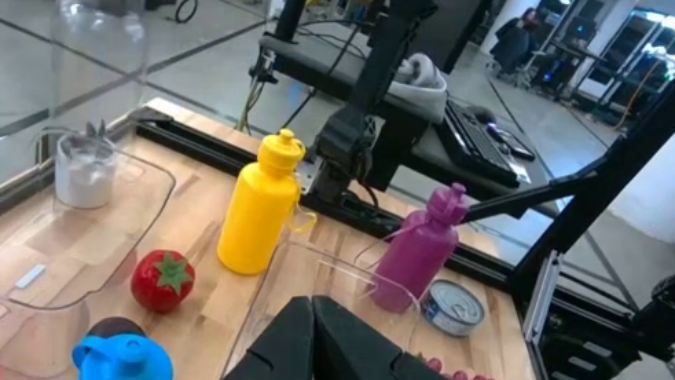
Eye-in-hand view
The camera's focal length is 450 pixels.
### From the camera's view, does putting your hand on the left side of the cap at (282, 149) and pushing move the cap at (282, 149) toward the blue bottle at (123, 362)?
No.

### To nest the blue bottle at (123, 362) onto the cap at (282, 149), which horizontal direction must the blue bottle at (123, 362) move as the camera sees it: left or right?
Right.

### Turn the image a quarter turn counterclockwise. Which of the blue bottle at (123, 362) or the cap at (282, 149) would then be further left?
The cap.

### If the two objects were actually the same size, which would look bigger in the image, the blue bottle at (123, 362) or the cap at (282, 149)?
The blue bottle.

